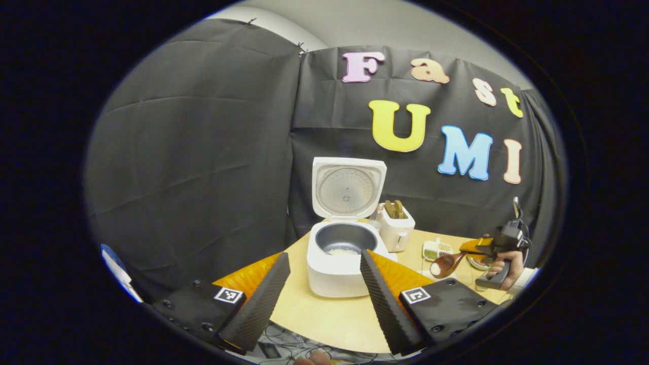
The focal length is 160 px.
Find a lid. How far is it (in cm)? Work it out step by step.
Location: (348, 180)
Edges: (311, 187), (381, 190)
Apparent size = √((381 − 311)² + (190 − 187)²) = 70 px
True size ≈ 25.8 cm
Distance from the camera = focal length × true size / apparent size = 160 × 25.8 / 70 = 59.0 cm
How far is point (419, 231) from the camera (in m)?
0.80
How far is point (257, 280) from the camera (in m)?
0.09
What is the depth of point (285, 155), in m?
1.07
